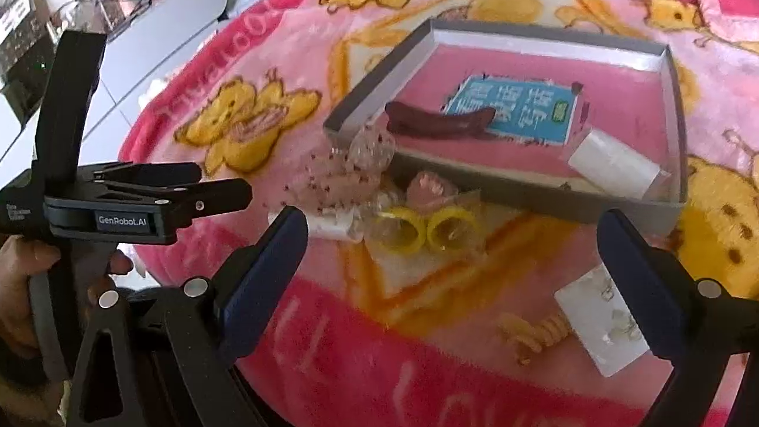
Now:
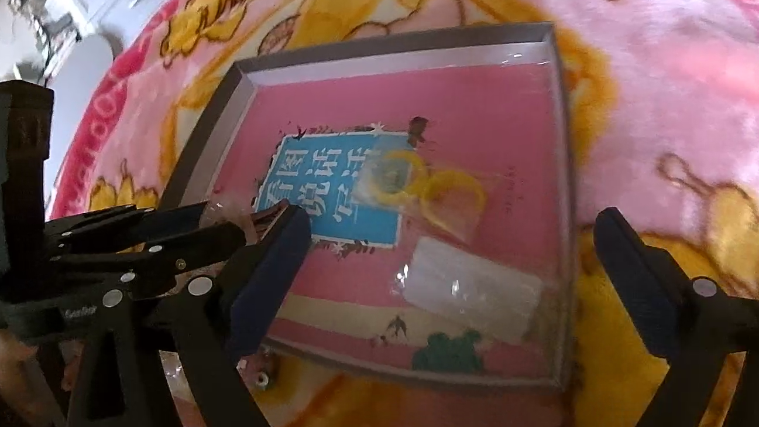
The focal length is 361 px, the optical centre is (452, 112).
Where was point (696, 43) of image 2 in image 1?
[750, 77]
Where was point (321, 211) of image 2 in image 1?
[507, 119]
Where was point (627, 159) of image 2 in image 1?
[705, 127]
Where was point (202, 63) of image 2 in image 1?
[372, 18]
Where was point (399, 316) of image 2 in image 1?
[567, 182]
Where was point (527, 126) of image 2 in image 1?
[647, 100]
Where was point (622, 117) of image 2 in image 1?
[703, 106]
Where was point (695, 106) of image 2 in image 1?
[746, 110]
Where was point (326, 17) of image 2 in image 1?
[496, 14]
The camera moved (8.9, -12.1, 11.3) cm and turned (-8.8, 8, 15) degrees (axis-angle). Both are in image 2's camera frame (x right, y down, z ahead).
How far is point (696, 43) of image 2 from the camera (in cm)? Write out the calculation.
Same point in image 1: (750, 77)
Lens distortion: too large to triangulate
Estimated depth ≈ 22.6 cm
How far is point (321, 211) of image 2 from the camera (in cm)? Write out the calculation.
Same point in image 1: (507, 119)
Lens distortion: too large to triangulate
Estimated depth ≈ 22.9 cm
